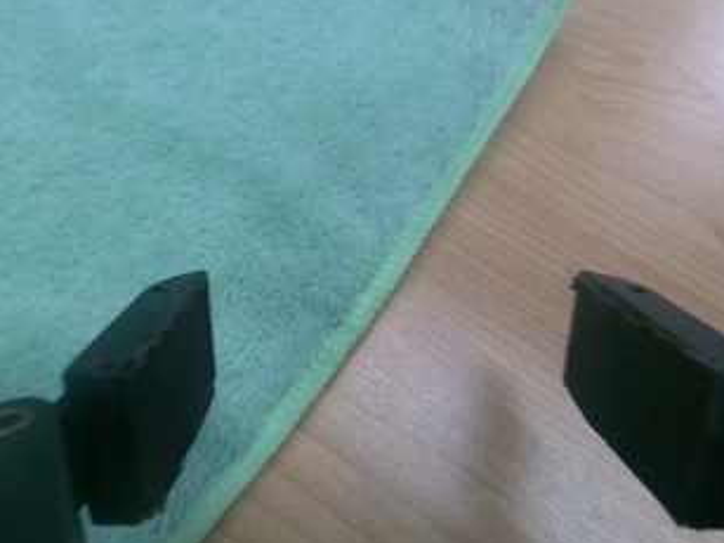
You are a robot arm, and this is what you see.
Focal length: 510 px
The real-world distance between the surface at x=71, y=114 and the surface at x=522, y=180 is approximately 14.2 centimeters.
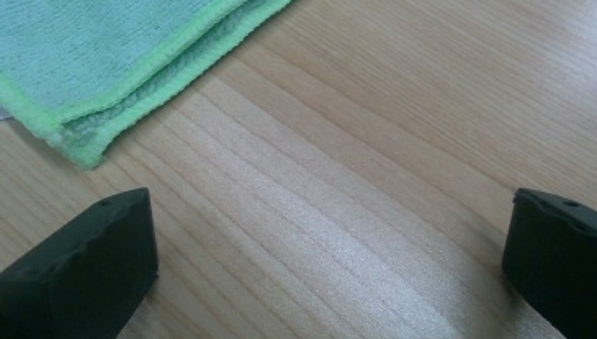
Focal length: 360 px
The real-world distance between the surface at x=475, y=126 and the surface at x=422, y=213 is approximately 3.7 centimeters.
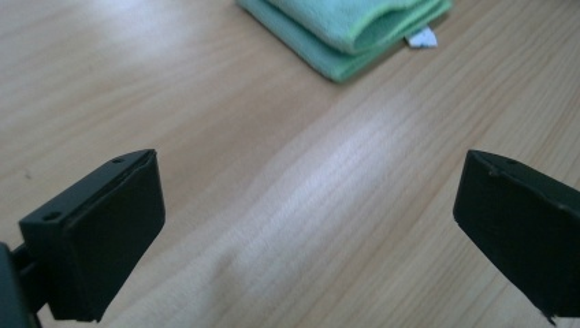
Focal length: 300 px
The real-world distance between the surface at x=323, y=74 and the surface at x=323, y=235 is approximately 10.1 centimeters.
